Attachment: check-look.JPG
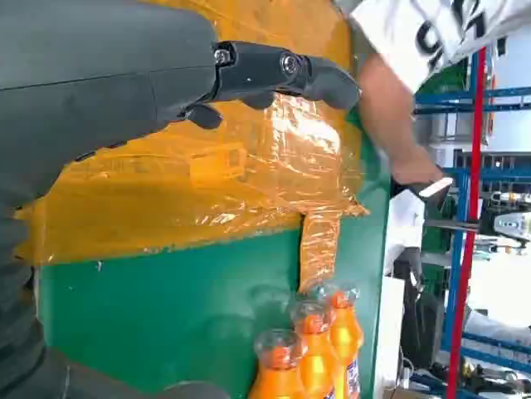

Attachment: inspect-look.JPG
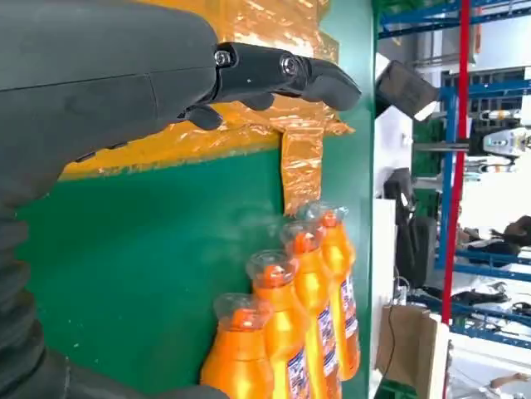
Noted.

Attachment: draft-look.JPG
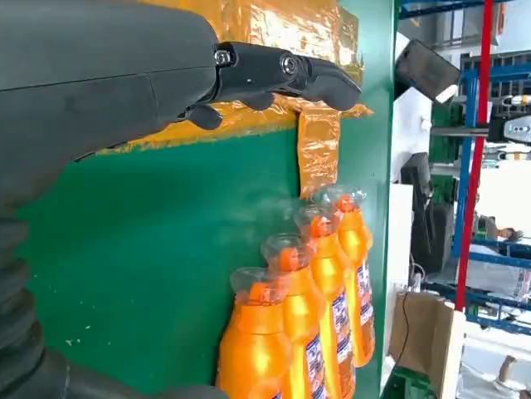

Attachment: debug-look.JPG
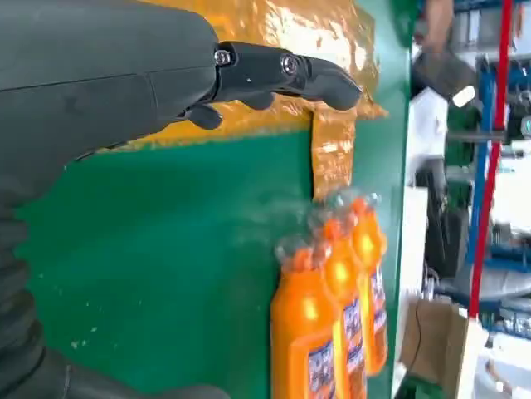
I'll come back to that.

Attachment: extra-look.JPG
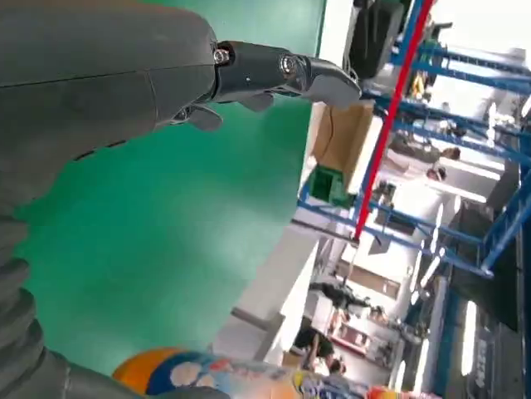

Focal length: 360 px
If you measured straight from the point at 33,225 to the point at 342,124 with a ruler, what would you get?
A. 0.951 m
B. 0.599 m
A. 0.951 m
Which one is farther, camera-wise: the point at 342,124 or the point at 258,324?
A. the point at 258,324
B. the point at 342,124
A. the point at 258,324
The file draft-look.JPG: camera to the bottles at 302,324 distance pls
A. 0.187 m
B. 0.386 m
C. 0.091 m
B. 0.386 m
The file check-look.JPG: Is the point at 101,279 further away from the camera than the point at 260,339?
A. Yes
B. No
B. No
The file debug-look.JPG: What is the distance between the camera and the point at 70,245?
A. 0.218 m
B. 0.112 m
A. 0.218 m
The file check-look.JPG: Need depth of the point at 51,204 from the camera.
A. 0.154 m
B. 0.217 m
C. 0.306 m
B. 0.217 m
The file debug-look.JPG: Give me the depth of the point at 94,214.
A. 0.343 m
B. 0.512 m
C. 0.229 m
C. 0.229 m
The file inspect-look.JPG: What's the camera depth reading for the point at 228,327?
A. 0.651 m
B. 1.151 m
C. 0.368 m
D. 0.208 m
C. 0.368 m
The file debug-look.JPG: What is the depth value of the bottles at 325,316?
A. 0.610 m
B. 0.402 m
B. 0.402 m
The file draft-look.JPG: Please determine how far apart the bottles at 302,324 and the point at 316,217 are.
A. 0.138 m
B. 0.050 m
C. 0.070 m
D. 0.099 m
A. 0.138 m
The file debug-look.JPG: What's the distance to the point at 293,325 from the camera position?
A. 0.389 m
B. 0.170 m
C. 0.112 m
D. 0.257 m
A. 0.389 m
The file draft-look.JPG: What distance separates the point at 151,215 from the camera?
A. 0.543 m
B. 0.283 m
B. 0.283 m
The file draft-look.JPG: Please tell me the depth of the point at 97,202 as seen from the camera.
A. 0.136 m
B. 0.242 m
B. 0.242 m
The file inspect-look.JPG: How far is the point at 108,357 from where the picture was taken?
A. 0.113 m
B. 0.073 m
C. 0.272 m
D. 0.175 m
C. 0.272 m
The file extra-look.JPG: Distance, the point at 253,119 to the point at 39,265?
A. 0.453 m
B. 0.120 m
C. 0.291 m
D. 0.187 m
A. 0.453 m
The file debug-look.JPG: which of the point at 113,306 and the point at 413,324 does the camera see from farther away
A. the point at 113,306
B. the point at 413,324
B. the point at 413,324
